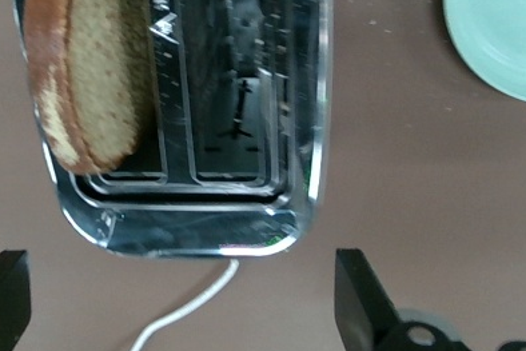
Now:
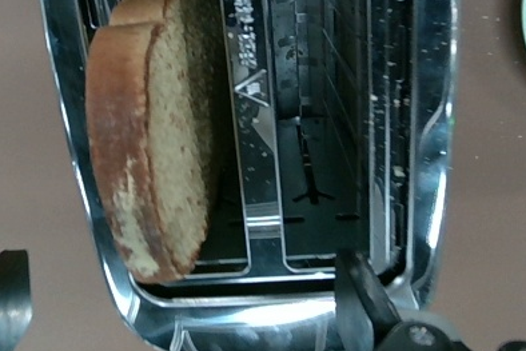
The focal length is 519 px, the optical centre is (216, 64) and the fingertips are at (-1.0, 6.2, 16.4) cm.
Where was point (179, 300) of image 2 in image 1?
[109, 203]
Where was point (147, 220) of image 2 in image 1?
[66, 115]
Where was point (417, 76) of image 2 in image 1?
[292, 26]
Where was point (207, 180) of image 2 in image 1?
[139, 108]
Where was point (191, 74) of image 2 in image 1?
[125, 18]
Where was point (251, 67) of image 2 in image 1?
[164, 11]
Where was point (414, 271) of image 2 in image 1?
[295, 189]
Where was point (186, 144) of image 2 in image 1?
[113, 71]
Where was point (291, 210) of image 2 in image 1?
[213, 142]
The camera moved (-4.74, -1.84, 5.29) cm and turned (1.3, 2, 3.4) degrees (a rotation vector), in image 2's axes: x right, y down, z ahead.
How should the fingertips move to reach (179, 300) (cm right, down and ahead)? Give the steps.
Same point in image 1: (109, 203)
Lens distortion: small
With the camera's turn undone = (109, 203) rotated by (-1.3, -2, -3.4) degrees = (98, 224)
Shift in x = 98 - 179 = -81 px
Pixels from centre = 98 - 216 = -118 px
Depth = (focal length · move right - pixels from centre · move ahead) / shift = (519 · (-4.74) - (-118) · 5.29) / (-81) = (-2460.06 - (-624.22)) / (-81) = -1835.84 / (-81) = 22.7 cm
Right of the camera = (x - centre x) · depth / focal length = (179 - 216) · 22.7 / 519 = -1.6 cm
Down from the camera = (y - centre y) · depth / focal length = (300 - 64) · 22.7 / 519 = 10.3 cm
Offset = (right, down, depth) - fingertips = (-1.6, 10.3, 22.7) - (-1.0, 6.2, 16.4) = (-0.6, 4.1, 6.3) cm
Would closing now pinch that exact spot? no
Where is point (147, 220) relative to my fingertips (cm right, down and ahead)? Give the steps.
Same point in image 1: (66, 115)
Lens distortion: small
With the camera's turn undone = (66, 115) rotated by (-1.3, -2, -3.4) degrees = (49, 137)
Shift in x = 49 - 147 = -98 px
Pixels from centre = 49 - 216 = -167 px
Depth = (focal length · move right - pixels from centre · move ahead) / shift = (519 · (-4.74) - (-167) · 5.29) / (-98) = (-2460.06 - (-883.43)) / (-98) = -1576.63 / (-98) = 16.1 cm
Right of the camera = (x - centre x) · depth / focal length = (147 - 216) · 16.1 / 519 = -2.1 cm
Down from the camera = (y - centre y) · depth / focal length = (220 - 64) · 16.1 / 519 = 4.8 cm
Offset = (right, down, depth) - fingertips = (-2.1, 4.8, 16.1) - (-1.0, 6.2, 16.4) = (-1.1, -1.4, -0.3) cm
Would closing now pinch that exact spot? maybe
